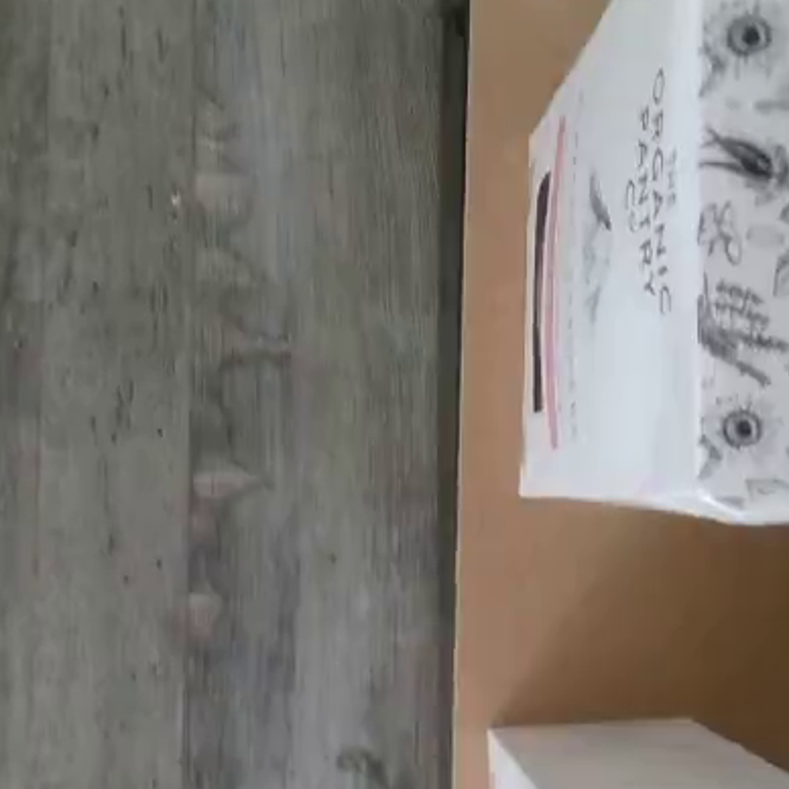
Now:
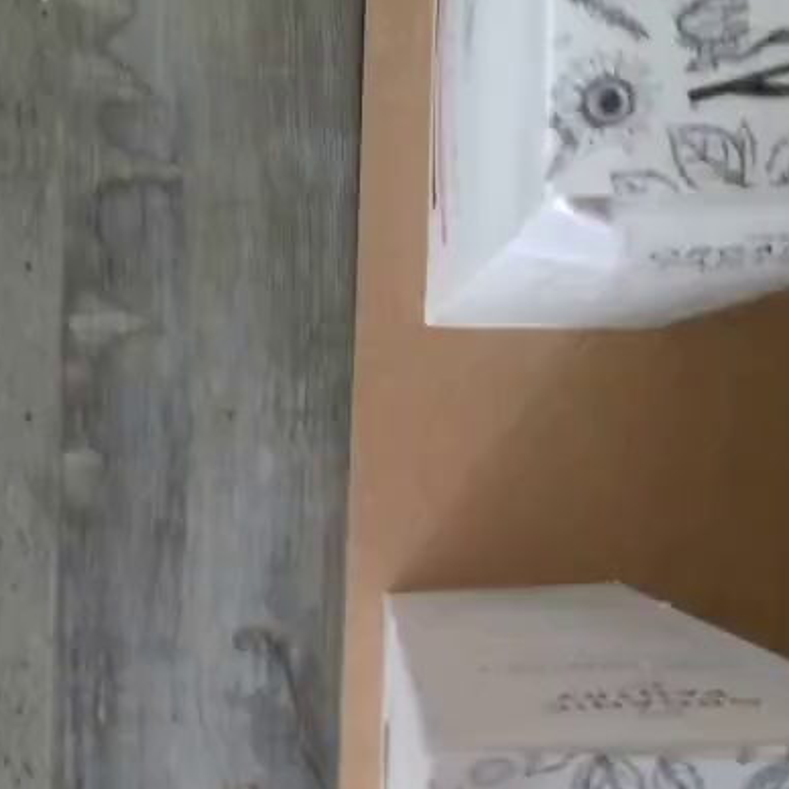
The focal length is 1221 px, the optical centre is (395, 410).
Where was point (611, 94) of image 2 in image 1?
[743, 423]
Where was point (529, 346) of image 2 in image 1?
[607, 513]
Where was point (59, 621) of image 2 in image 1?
[185, 744]
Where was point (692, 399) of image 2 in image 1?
[747, 557]
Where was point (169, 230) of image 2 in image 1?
[281, 398]
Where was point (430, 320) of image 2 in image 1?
[522, 492]
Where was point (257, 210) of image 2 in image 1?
[356, 379]
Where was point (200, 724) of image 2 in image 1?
out of view
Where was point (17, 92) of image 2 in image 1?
[151, 281]
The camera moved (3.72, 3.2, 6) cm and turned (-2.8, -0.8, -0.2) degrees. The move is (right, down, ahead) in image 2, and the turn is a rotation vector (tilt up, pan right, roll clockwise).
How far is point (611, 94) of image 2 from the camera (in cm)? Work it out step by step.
In image 1: (743, 423)
Lens distortion: small
Without the rotation = (743, 423) rotated by (2.8, 0.8, 0.2) degrees = (762, 364)
Shift in y = 364 - 94 = 270 px
Pixels from centre = 364 - 410 = -46 px
Depth = (focal length · move down - pixels from centre · move ahead) / shift = (1221 · 3.2 - (-46) · 6) / 270 = (3907.2 - (-276)) / 270 = 4183.2 / 270 = 15.5 cm
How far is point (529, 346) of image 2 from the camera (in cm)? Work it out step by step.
In image 1: (607, 513)
Lens distortion: small
Without the rotation = (607, 513) rotated by (2.8, 0.8, 0.2) degrees = (624, 454)
Shift in y = 454 - 346 = 108 px
Pixels from centre = 454 - 410 = 44 px
Depth = (focal length · move down - pixels from centre · move ahead) / shift = (1221 · 3.2 - 44 · 6) / 108 = (3907.2 - 264) / 108 = 3643.2 / 108 = 33.7 cm
